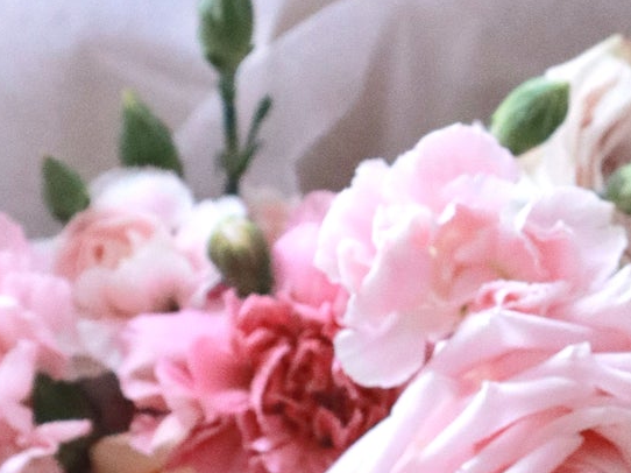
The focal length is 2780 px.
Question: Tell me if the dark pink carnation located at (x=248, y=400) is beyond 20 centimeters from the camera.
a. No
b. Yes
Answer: b

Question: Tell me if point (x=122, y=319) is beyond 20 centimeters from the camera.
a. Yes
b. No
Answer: a

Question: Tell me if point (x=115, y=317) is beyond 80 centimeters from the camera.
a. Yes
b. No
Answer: b

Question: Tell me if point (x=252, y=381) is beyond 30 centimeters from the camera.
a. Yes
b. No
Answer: a

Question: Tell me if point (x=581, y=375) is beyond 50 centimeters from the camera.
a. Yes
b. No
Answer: b

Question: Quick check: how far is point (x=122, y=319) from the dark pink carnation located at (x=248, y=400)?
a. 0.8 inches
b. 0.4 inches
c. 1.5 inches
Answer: c

